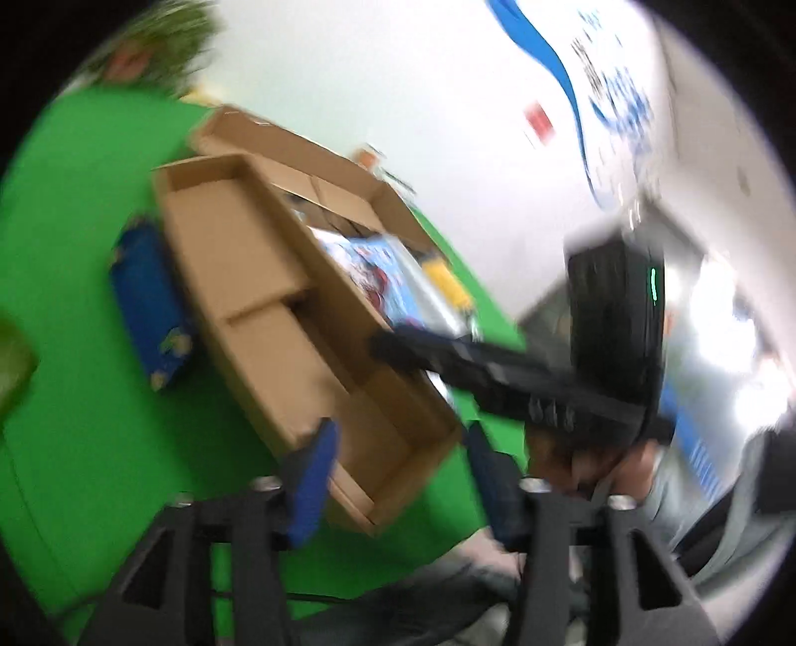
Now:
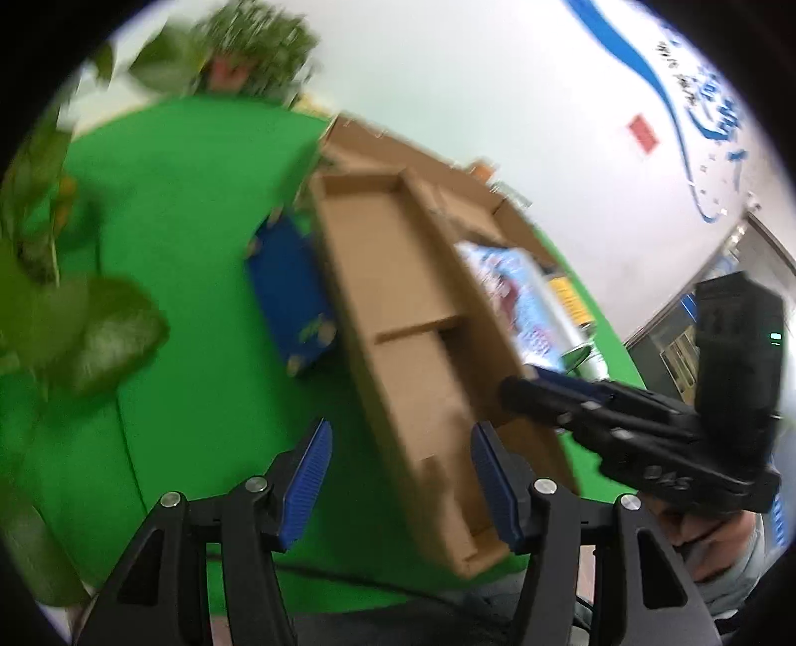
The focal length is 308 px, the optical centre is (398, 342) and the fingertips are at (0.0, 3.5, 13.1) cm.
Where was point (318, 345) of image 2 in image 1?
[177, 355]
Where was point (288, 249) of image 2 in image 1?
[148, 254]
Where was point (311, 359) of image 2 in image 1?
[174, 370]
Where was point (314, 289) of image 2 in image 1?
[169, 296]
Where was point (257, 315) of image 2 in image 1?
[123, 329]
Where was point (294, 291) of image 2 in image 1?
[152, 300]
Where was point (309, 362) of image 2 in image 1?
[172, 373]
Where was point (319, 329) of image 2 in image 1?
[177, 339]
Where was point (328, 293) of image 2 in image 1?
[179, 291]
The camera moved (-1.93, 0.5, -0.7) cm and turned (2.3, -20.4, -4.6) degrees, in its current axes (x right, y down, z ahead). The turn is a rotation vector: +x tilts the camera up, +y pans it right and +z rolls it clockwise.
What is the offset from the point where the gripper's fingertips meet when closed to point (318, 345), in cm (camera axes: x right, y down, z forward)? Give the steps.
Same point in image 1: (177, 355)
Lens distortion: too large to triangulate
Depth ≈ 17.2 cm
Right of the camera = (x − centre x) × depth / focal length = (318 − 398) × 17.2 / 308 = -4.5 cm
Down from the camera = (y − centre y) × depth / focal length = (345 − 342) × 17.2 / 308 = 0.2 cm
Offset = (right, down, depth) − fingertips = (-4.5, 0.2, 17.2) − (0.0, 3.5, 13.1) = (-4.5, -3.3, 4.1) cm
Between the fingers? no
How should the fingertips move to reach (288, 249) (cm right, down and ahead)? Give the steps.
Same point in image 1: (148, 254)
Lens distortion: too large to triangulate
Depth ≈ 19.3 cm
Right of the camera ≈ -7.5 cm
Down from the camera ≈ -6.4 cm
Offset = (right, down, depth) − fingertips = (-7.5, -6.4, 19.3) − (0.0, 3.5, 13.1) = (-7.5, -9.9, 6.2) cm
Between the fingers? no
